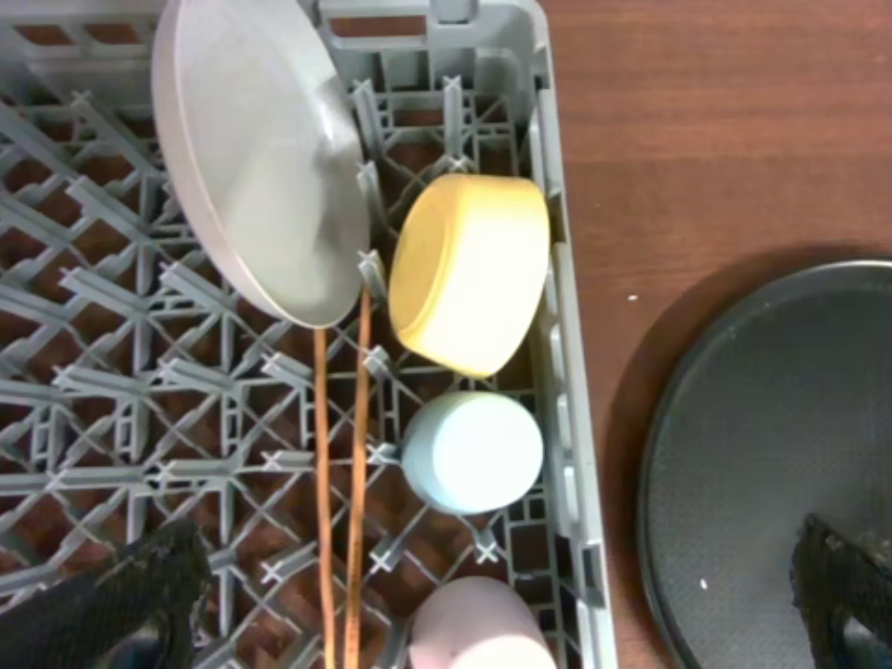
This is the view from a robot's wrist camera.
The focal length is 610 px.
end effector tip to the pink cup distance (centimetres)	23.0
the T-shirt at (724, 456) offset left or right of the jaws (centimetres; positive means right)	Not found.
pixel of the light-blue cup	(472, 448)
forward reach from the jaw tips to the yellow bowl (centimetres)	20.7
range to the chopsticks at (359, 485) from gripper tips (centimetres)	29.5
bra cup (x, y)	Not visible.
